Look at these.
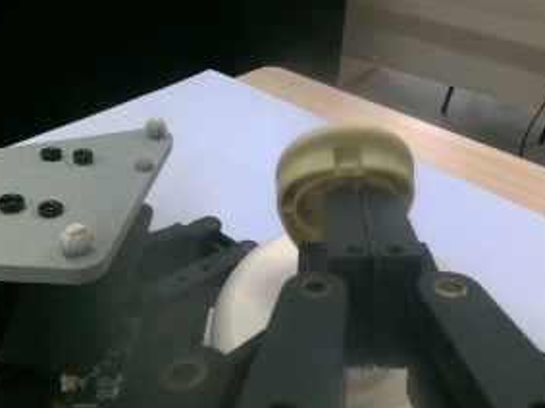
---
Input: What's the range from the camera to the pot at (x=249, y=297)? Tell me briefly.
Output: Roughly 0.13 metres.
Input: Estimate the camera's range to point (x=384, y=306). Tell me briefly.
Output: Looks like 0.08 metres.
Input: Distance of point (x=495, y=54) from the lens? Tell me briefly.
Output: Close to 1.24 metres.
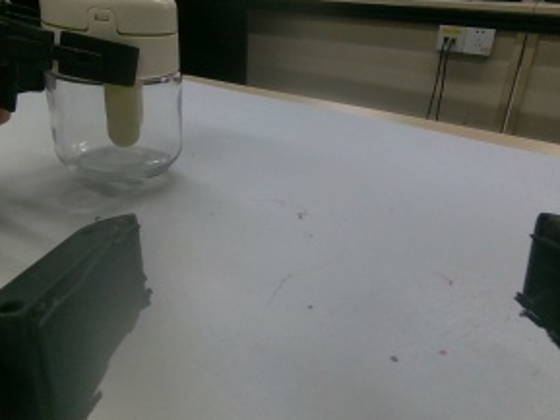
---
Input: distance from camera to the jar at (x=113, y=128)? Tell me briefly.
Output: Looks like 0.27 metres.
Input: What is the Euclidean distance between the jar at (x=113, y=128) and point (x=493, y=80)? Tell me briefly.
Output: Estimated: 1.39 metres.
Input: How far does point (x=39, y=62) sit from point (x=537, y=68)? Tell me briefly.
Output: My estimate is 1.43 metres.
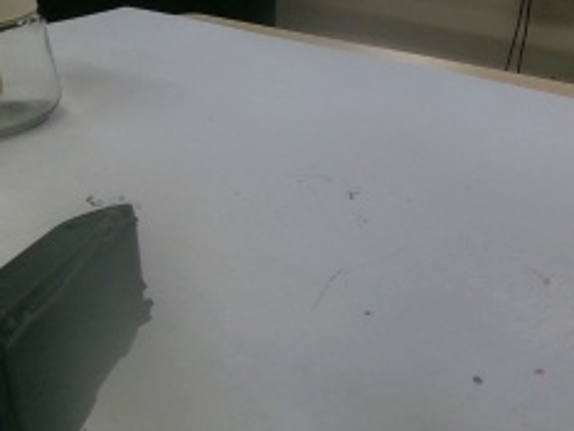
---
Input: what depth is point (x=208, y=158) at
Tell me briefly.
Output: I'd say 0.32 metres.
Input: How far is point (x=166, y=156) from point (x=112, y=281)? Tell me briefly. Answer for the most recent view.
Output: Roughly 0.25 metres in a straight line.
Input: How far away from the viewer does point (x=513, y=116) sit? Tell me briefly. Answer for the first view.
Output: Its depth is about 1.54 metres.
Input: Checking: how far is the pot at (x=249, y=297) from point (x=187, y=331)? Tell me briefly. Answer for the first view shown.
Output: Somewhere around 0.06 metres.
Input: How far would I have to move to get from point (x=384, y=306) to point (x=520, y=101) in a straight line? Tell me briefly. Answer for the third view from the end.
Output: ~1.46 metres
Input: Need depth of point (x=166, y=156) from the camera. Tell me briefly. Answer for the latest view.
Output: Its depth is about 0.32 metres.
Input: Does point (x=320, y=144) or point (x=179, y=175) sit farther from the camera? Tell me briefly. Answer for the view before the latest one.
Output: The more distant is point (x=320, y=144).
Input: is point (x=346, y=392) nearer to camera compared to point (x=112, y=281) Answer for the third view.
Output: no
